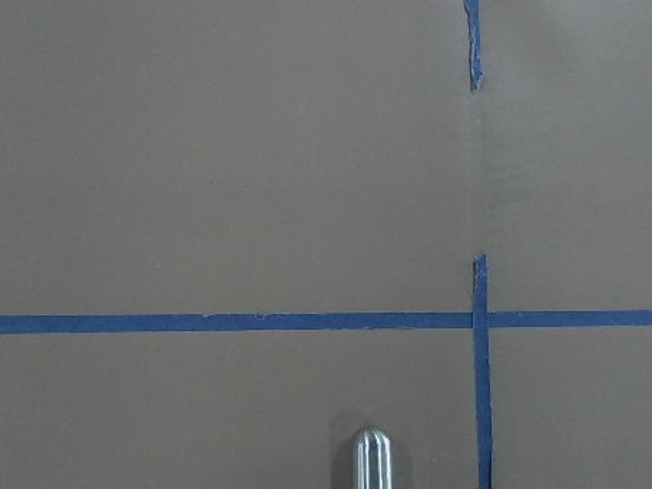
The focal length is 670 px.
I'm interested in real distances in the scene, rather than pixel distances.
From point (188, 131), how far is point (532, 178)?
21.6 cm

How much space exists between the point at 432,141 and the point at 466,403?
163 mm

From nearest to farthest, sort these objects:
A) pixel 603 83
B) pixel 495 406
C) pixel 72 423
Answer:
pixel 72 423
pixel 495 406
pixel 603 83

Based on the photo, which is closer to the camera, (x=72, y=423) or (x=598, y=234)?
(x=72, y=423)

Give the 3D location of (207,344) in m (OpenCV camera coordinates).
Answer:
(-0.068, 0.058, 0.385)

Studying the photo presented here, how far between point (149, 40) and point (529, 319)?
287 mm

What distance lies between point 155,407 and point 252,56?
21.6 cm

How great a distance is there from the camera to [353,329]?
0.397m

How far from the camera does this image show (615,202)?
429 millimetres

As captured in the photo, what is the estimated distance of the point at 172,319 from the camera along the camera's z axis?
385 mm

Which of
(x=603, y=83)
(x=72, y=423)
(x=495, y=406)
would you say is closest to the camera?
(x=72, y=423)

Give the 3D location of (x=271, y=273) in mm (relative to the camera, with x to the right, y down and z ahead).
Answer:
(-32, 17, 395)

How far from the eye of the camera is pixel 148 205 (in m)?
0.391

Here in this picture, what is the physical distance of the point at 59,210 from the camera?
0.385 metres

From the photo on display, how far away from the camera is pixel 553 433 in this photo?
0.404 m

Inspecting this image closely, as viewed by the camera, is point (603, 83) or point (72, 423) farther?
point (603, 83)

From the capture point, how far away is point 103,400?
37.4 cm

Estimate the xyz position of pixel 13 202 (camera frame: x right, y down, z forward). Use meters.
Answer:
(-0.176, -0.023, 0.382)

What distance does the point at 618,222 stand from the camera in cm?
42.8

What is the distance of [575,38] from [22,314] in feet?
1.258

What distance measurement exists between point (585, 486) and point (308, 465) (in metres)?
0.172

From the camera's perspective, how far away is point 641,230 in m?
0.429
